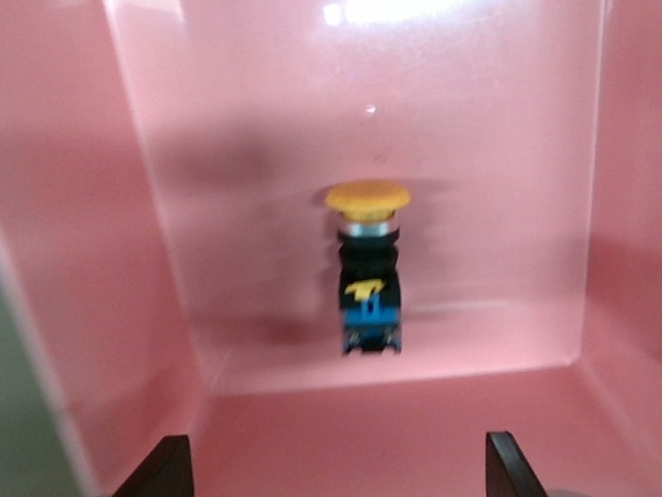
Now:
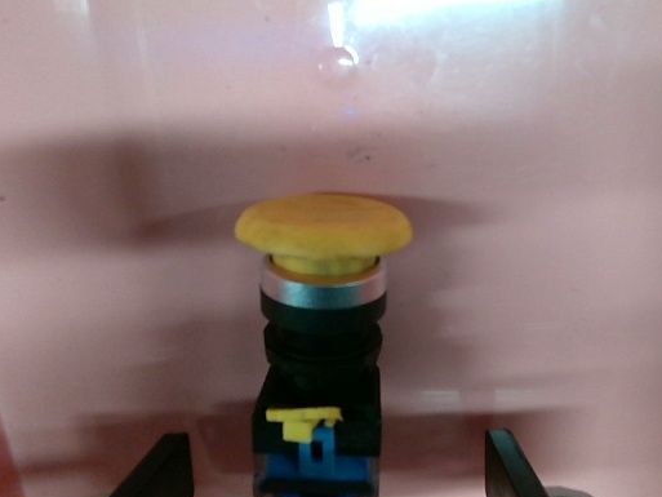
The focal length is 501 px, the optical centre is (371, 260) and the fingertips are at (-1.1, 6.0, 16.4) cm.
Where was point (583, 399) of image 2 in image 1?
[512, 289]
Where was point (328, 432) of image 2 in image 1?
[376, 295]
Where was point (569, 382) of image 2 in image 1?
[503, 279]
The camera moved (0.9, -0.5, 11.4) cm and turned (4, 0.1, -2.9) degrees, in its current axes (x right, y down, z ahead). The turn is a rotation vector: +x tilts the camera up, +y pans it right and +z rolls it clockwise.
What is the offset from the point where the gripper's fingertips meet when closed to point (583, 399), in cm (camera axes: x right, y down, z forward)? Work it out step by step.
Same point in image 1: (512, 289)
Lens distortion: small
Without the rotation = (512, 289) rotated by (-4, -0.1, 2.9) degrees = (509, 331)
Parallax in x = 509 - 583 = -74 px
Pixels from centre = 509 - 371 = 138 px
Depth = (focal length · move right - pixels from centre · move ahead) / parallax = (501 · 0.9 - 138 · 11.4) / (-74) = (450.9 - 1573.2) / (-74) = -1122.3 / (-74) = 15.2 cm
Right of the camera = (x - centre x) · depth / focal length = (583 - 371) · 15.2 / 501 = 6.4 cm
Down from the camera = (y - centre y) · depth / focal length = (399 - 260) · 15.2 / 501 = 4.2 cm
From the fingertips = (right, down, depth) - fingertips = (6.4, 4.2, 15.2) - (-1.1, 6.0, 16.4) = (7.5, -1.8, -1.2) cm
Between the fingers? no
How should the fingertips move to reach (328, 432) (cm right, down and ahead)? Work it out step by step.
Same point in image 1: (376, 295)
Lens distortion: small
Without the rotation = (376, 295) rotated by (-4, -0.1, 2.9) degrees = (372, 331)
Parallax in y = 331 - 432 = -101 px
Pixels from centre = 331 - 260 = 71 px
Depth = (focal length · move down - pixels from centre · move ahead) / parallax = (501 · (-0.5) - 71 · 11.4) / (-101) = (-250.5 - 809.4) / (-101) = -1059.9 / (-101) = 10.5 cm
Right of the camera = (x - centre x) · depth / focal length = (328 - 371) · 10.5 / 501 = -0.9 cm
Down from the camera = (y - centre y) · depth / focal length = (432 - 260) · 10.5 / 501 = 3.6 cm
From the fingertips = (right, down, depth) - fingertips = (-0.9, 3.6, 10.5) - (-1.1, 6.0, 16.4) = (0.2, -2.4, -5.9) cm
Between the fingers? no
